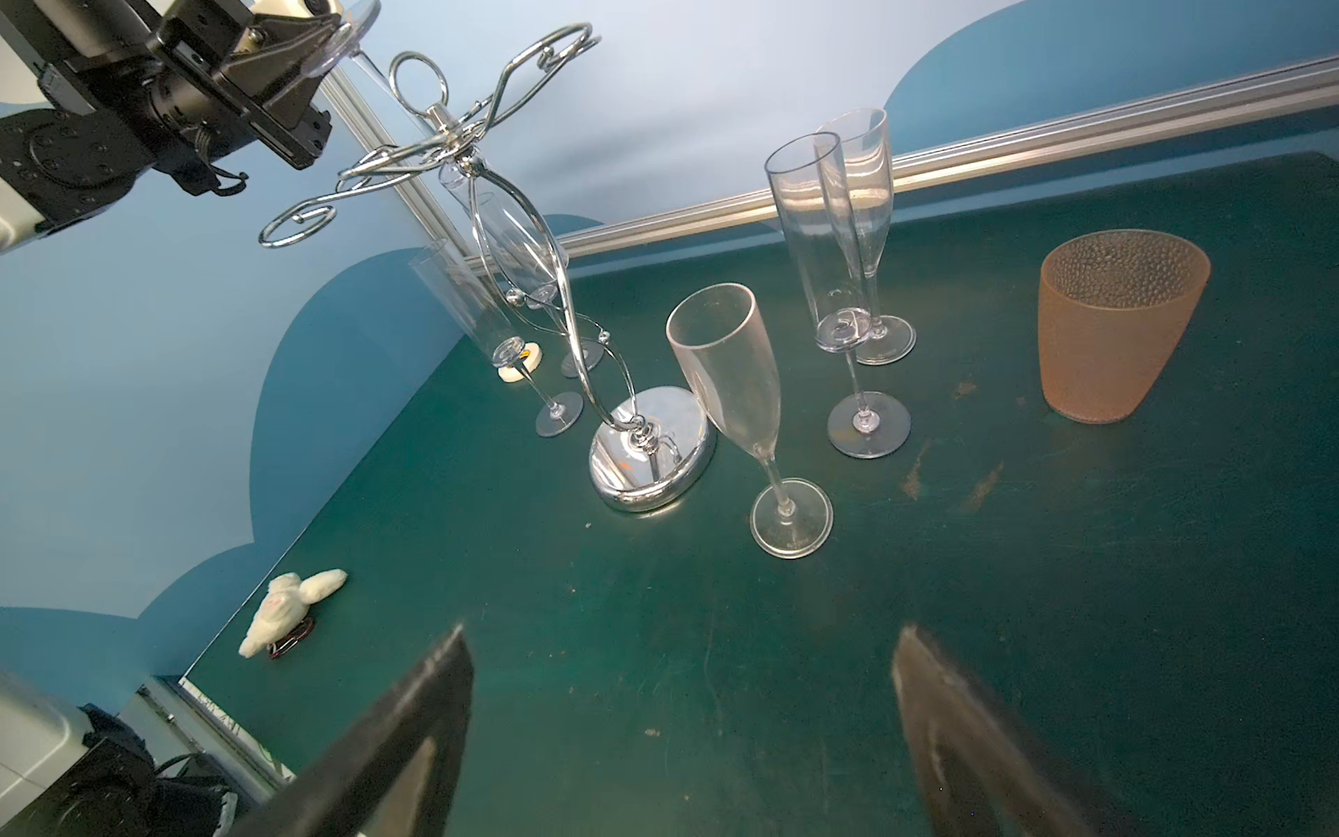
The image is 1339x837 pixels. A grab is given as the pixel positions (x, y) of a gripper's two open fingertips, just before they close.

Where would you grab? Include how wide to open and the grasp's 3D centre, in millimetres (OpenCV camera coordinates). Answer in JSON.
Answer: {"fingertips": [[1028, 298], [1208, 310]], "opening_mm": 90, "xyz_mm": [291, -48, 313]}

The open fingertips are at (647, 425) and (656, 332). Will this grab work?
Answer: No

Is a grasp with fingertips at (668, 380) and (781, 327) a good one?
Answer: Yes

